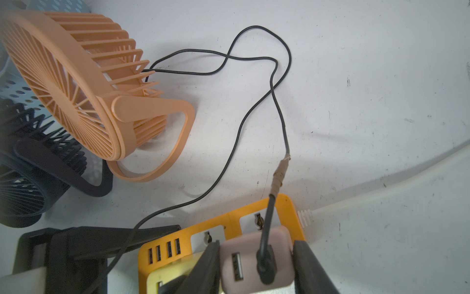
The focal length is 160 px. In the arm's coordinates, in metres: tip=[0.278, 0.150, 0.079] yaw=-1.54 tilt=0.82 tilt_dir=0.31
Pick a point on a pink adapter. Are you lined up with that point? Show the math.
Pink adapter: pixel (279, 241)
Spot straight below the gripper: (252, 247)
Gap right in the picture ~ 0.017 m
Gap up in the picture ~ 0.005 m
Picture right, in the arm's axes = (cos(yaw), sin(yaw)) = (cos(-1.54), sin(-1.54)) = (0.031, -1.000)
Picture up, in the arm's axes = (-sin(yaw), cos(yaw)) = (1.000, 0.031)
Move = gap right * picture right + gap up * picture up = 0.017 * (0.031, -1.000) + 0.005 * (1.000, 0.031) = (0.006, -0.017) m
Target = tip + move = (0.278, 0.150) + (0.006, -0.017) = (0.284, 0.133) m
Distance to move = sqrt(0.006**2 + (-0.017)**2) = 0.018 m
Lined up (within 0.02 m)? 0.018 < 0.02, so yes
